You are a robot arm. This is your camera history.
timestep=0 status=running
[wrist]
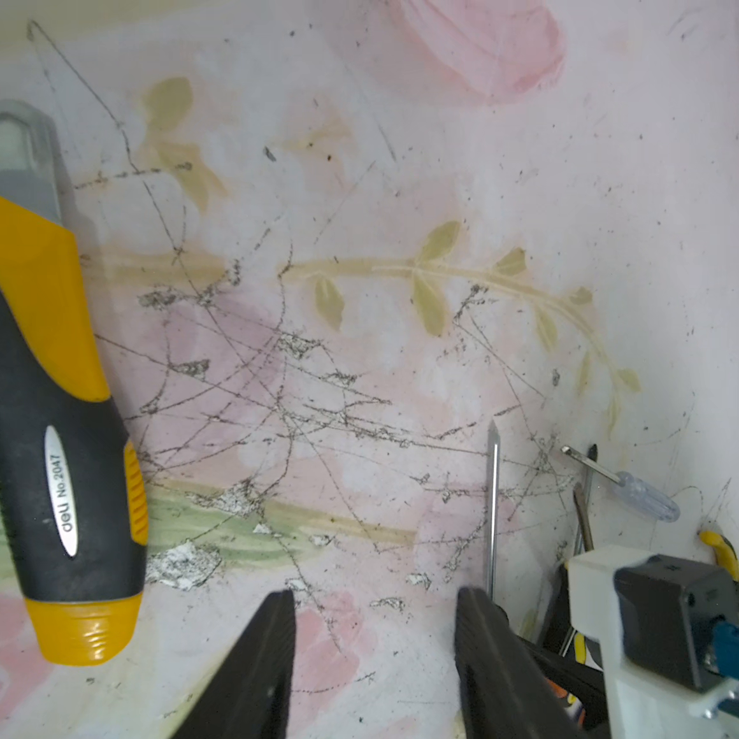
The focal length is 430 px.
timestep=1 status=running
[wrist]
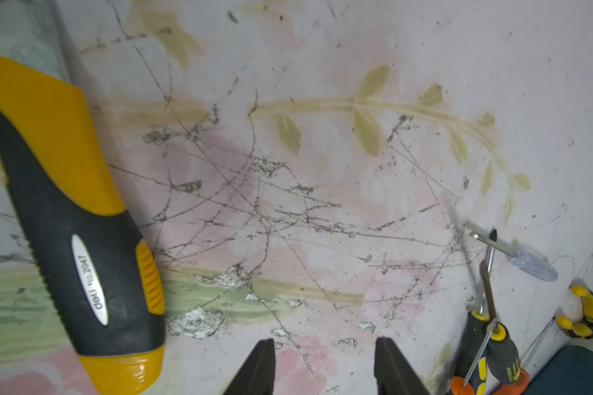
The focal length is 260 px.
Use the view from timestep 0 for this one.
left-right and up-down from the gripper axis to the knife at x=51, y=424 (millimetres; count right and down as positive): [-95, -19]
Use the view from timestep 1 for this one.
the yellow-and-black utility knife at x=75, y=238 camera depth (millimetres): 102
